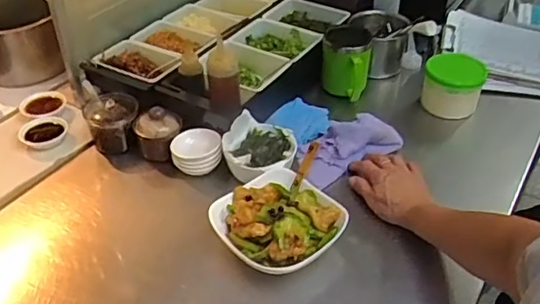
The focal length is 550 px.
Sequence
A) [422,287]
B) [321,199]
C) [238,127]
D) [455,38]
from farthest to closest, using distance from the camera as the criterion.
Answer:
[455,38] → [238,127] → [321,199] → [422,287]

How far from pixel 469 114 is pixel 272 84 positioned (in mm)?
349

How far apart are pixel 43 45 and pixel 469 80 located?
0.77m

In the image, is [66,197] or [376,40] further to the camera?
[376,40]

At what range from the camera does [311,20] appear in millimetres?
1072

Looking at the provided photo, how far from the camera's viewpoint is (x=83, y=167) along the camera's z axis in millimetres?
853

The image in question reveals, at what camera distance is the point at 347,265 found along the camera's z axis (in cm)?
69.9

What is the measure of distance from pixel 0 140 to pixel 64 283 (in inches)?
11.47

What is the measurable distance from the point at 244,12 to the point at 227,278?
621 millimetres

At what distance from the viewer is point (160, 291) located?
663 mm

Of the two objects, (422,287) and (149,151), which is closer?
(422,287)

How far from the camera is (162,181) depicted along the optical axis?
32.23 inches

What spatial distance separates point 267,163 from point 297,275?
17.4 cm

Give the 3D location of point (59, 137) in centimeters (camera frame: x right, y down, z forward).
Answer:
(-33.5, -2.3, 87.4)

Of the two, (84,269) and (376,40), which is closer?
(84,269)

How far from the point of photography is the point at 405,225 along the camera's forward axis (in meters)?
0.72

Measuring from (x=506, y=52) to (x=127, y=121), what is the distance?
734 millimetres

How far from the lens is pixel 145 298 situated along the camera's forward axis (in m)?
0.65

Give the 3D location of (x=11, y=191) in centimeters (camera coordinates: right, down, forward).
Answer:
(-37.2, 5.7, 78.9)

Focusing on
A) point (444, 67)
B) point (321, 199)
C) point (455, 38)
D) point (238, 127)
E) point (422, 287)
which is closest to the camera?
point (422, 287)

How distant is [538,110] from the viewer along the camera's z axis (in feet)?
3.24

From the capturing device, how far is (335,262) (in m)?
0.70

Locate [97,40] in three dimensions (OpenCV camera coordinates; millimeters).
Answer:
(-291, -188, 923)
